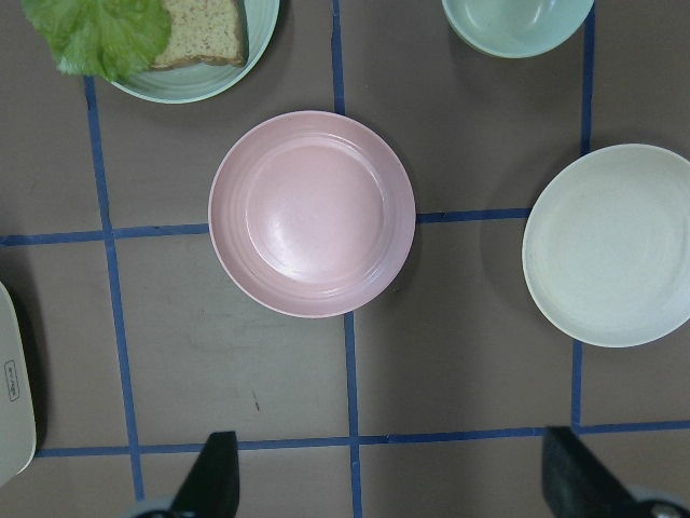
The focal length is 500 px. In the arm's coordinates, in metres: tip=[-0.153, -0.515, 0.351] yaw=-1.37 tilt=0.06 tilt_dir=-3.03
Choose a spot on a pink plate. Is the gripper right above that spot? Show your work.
Pink plate: pixel (313, 202)
Going straight down, the gripper lands at: (361, 260)
Gap right in the image: about -0.049 m
Gap up in the image: about 0.060 m
Image right, in the arm's axes = (cos(yaw), sin(yaw)) = (cos(-1.37), sin(-1.37)) = (0.199, -0.980)
Image up, in the arm's axes = (-sin(yaw), cos(yaw)) = (0.980, 0.199)
Move = gap right * image right + gap up * image up = -0.049 * (0.199, -0.980) + 0.060 * (0.980, 0.199) = (0.049, 0.060) m
New position = tip + move = (-0.153, -0.515) + (0.049, 0.060) = (-0.104, -0.455) m
Distance to move = sqrt(0.049^2 + 0.060^2) = 0.077 m
Lined up (within 0.02 m)? 0.077 >= 0.02, so no
